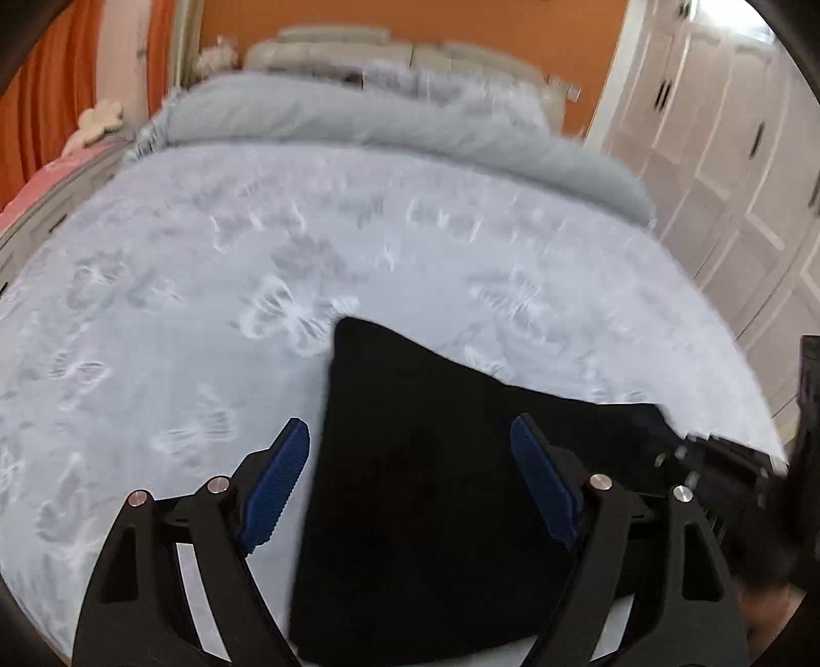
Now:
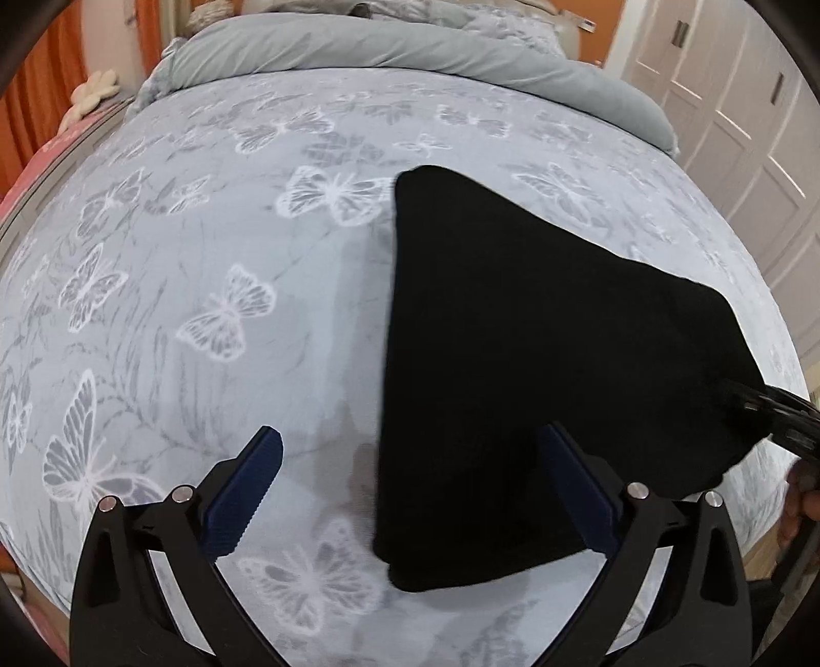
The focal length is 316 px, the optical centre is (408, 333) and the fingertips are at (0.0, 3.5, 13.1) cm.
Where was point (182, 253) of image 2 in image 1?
[158, 360]
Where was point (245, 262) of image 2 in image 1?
[212, 383]
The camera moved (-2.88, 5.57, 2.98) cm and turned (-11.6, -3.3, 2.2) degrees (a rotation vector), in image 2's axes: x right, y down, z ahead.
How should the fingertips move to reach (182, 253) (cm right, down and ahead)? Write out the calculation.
Same point in image 1: (158, 360)
Lens distortion: too large to triangulate
Estimated depth ~ 21.6 cm
Right of the camera ~ -19.6 cm
Down from the camera ~ -6.9 cm
Offset = (right, down, depth) - fingertips = (-19.6, -6.9, 21.6) - (0.0, 3.5, 13.1) = (-19.6, -10.4, 8.5) cm
Would closing now pinch that exact spot? no
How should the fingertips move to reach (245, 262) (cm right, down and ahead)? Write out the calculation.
Same point in image 1: (212, 383)
Lens distortion: too large to triangulate
Estimated depth ~ 21.6 cm
Right of the camera ~ -12.5 cm
Down from the camera ~ -5.5 cm
Offset = (right, down, depth) - fingertips = (-12.5, -5.5, 21.6) - (0.0, 3.5, 13.1) = (-12.5, -9.0, 8.5) cm
Would closing now pinch that exact spot? no
